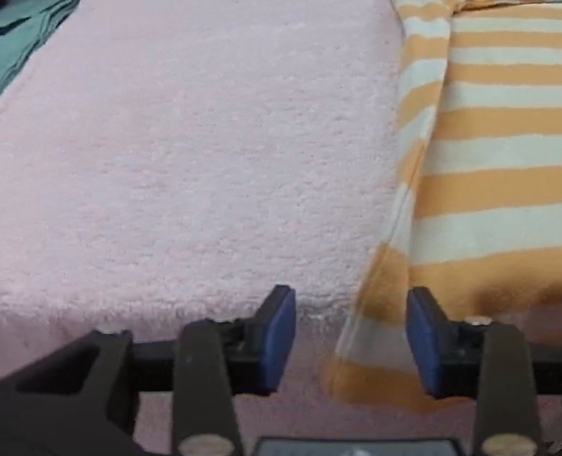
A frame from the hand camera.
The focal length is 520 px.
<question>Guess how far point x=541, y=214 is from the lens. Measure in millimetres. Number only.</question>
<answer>200</answer>
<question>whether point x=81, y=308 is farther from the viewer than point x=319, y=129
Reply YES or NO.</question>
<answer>NO</answer>
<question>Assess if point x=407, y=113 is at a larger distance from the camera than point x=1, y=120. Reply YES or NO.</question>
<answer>NO</answer>
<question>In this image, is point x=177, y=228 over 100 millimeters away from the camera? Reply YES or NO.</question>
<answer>YES</answer>
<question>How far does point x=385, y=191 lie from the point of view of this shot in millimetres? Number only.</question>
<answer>227</answer>
